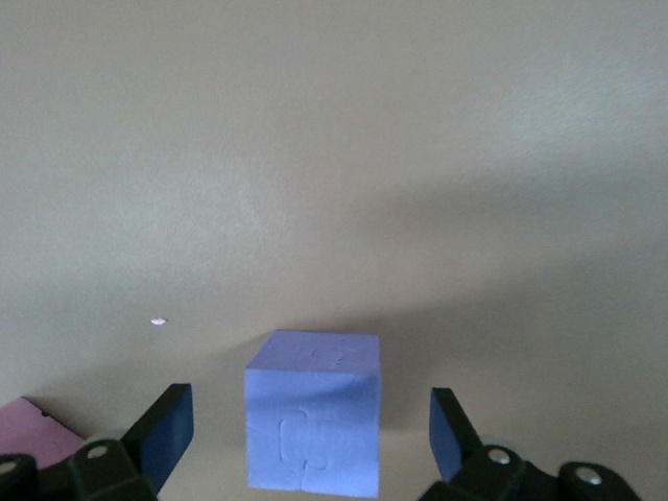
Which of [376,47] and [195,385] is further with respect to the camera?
[195,385]

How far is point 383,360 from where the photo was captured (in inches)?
9.40

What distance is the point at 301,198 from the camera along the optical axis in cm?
23.1

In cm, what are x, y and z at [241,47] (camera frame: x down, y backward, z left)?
(-11.5, -22.3, 5.3)

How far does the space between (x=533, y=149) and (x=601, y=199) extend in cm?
4.7

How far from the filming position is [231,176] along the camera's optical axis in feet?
0.760

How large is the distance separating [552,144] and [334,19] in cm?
13.8

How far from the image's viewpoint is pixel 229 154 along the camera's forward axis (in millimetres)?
230

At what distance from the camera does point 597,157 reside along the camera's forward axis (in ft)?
0.724

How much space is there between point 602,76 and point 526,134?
0.049 metres

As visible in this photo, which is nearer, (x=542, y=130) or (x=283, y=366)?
(x=283, y=366)

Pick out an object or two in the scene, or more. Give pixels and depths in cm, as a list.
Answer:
- purple block [314, 412]: 17.1 cm

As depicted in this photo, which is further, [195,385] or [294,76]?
[195,385]

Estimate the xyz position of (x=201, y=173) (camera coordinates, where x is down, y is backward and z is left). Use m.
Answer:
(-0.047, -0.232, 0.078)

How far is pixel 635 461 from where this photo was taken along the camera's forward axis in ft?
0.782

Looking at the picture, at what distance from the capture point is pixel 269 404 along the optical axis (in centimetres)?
17.2

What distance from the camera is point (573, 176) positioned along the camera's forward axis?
0.730 feet

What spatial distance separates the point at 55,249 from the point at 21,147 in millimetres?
62
